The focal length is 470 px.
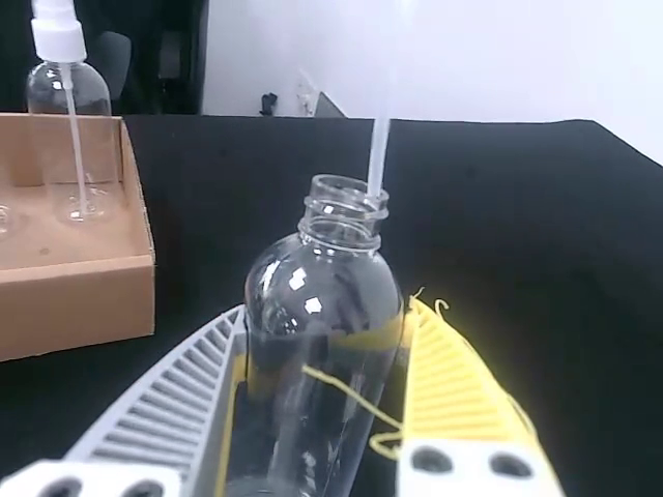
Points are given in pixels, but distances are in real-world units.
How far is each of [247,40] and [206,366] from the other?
1934 mm

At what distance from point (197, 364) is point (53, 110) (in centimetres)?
21.1

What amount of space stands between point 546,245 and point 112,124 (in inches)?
13.91

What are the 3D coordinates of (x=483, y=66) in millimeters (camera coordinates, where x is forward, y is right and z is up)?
(915, 318, 338)

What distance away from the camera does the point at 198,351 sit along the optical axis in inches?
4.36

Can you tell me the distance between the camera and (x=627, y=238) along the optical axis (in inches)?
17.70

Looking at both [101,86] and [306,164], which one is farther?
[306,164]

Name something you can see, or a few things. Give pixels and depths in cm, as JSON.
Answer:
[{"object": "uncapped bottle", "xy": [321, 279], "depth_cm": 11.4}]

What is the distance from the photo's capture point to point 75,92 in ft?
0.83

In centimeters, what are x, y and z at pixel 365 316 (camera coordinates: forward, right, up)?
(11.5, 1.1, -1.8)

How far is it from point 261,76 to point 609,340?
5.817 feet

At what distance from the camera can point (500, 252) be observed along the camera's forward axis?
15.39 inches

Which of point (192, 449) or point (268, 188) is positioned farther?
point (268, 188)

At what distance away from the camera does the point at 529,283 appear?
1.199 feet

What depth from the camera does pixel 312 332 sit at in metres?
0.11

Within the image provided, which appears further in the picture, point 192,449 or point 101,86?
point 101,86

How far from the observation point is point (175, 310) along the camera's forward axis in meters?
0.28

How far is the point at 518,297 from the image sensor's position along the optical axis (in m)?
0.35
